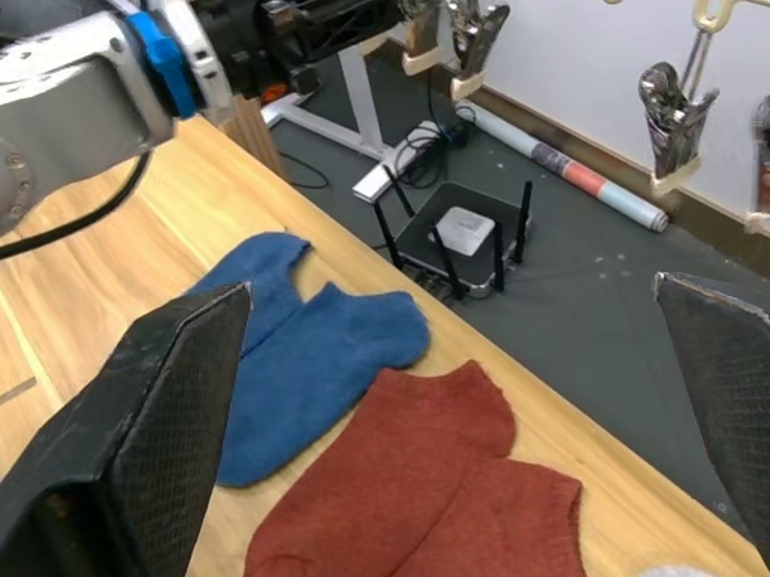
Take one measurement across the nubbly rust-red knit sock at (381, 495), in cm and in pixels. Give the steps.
Physical span ≈ 7.6 cm
Edge pixels: (329, 446), (423, 536)
Apparent span = √((423 − 329)² + (536 − 446)²) = 130 px
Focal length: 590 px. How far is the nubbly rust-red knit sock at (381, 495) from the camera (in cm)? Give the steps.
Distance = focal length × physical span / apparent span = 590 × 7.6 / 130 = 34.5 cm
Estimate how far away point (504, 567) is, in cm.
31.0
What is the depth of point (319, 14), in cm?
25.2
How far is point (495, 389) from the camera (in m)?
0.37
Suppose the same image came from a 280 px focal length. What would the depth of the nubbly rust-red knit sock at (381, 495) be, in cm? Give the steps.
Distance = focal length × physical span / apparent span = 280 × 7.6 / 130 = 16.4 cm
